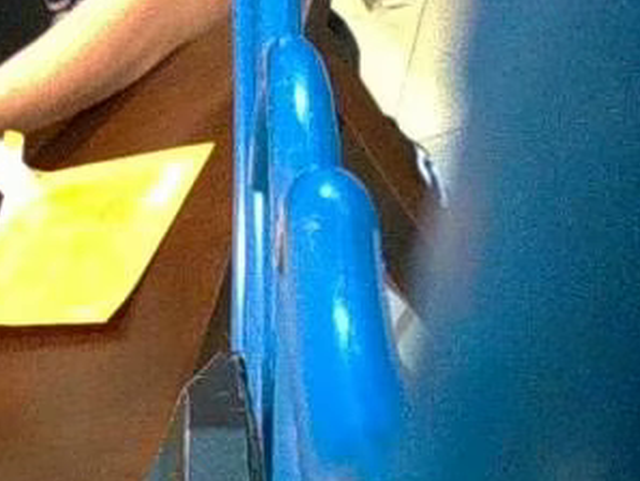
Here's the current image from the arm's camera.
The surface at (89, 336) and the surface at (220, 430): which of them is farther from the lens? The surface at (89, 336).
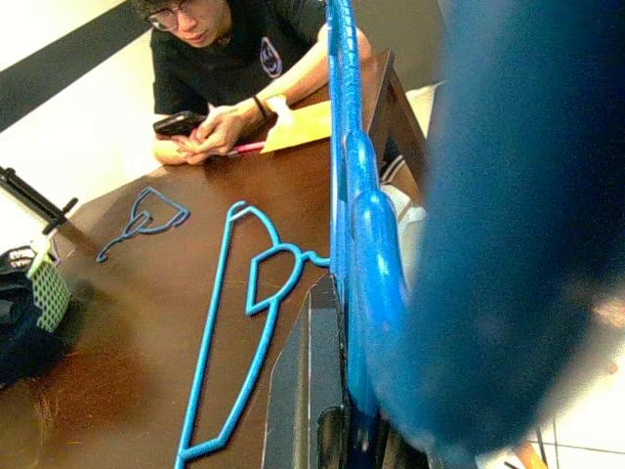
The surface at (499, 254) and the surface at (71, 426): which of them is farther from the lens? The surface at (71, 426).
